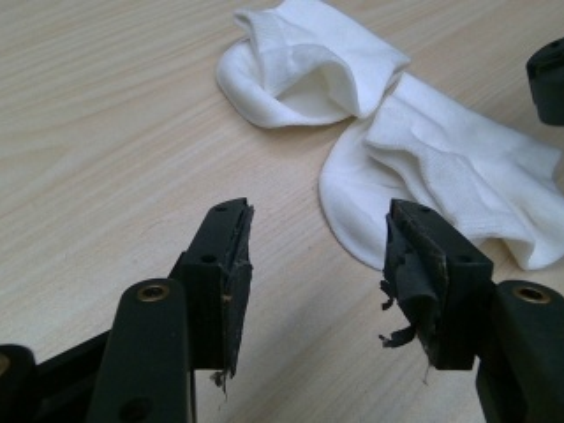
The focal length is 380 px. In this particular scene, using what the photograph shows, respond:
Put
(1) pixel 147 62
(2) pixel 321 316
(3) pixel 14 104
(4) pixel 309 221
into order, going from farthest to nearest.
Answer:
1. (1) pixel 147 62
2. (3) pixel 14 104
3. (4) pixel 309 221
4. (2) pixel 321 316

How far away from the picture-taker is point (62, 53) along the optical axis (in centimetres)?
20.6

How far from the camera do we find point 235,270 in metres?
0.076

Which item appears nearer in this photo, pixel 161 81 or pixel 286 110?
pixel 286 110

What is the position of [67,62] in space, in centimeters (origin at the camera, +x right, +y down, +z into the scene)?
(-11.3, -7.9, 20.3)

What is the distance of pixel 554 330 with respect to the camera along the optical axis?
58mm

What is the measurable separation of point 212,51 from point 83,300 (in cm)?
15.0

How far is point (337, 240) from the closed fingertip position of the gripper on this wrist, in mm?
40

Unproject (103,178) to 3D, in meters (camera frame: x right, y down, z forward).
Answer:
(-0.075, -0.014, 0.162)

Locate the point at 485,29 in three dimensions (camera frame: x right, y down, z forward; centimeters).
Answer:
(13.5, -12.1, 25.0)

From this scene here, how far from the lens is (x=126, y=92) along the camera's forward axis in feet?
0.633

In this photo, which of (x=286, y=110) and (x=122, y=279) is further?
(x=286, y=110)

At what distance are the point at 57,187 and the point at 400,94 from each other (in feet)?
0.516

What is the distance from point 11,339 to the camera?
0.410 ft

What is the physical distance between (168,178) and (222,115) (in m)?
0.045

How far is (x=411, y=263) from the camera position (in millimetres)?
83

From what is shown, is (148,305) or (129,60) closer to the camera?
(148,305)

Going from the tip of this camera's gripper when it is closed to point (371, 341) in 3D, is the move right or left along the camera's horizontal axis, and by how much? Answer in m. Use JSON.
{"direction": "right", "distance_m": 0.020}

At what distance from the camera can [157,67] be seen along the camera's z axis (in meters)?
0.205

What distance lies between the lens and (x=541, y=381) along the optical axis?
50 mm

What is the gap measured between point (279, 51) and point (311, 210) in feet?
0.263

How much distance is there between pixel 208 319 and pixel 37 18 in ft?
0.783

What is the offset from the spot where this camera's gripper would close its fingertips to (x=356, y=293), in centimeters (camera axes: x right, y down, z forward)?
(1.6, 2.3, 2.7)

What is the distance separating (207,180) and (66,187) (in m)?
0.058

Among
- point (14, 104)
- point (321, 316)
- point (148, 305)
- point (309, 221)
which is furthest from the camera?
point (14, 104)

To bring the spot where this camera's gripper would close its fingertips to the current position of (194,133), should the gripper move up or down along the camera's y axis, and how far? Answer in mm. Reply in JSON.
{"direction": "up", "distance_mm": 44}

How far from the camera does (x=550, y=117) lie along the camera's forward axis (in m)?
0.145
